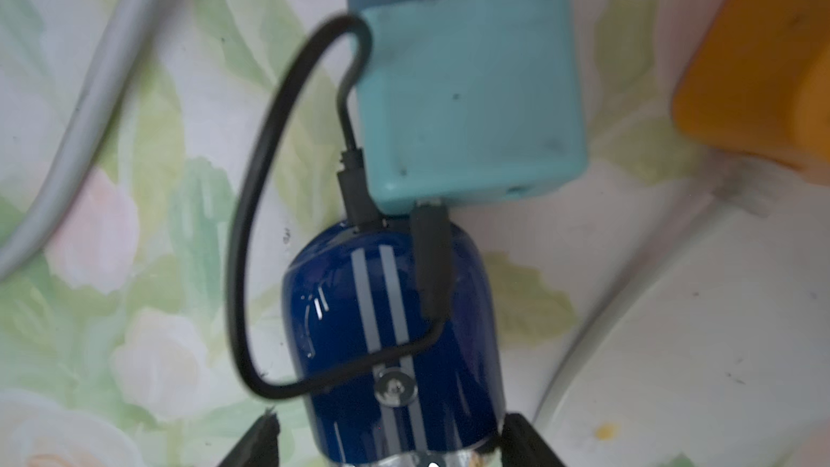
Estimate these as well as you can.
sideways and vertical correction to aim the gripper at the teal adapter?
Right: 1.5 cm, then up: 7.8 cm

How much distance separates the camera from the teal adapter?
Roughly 7.1 cm

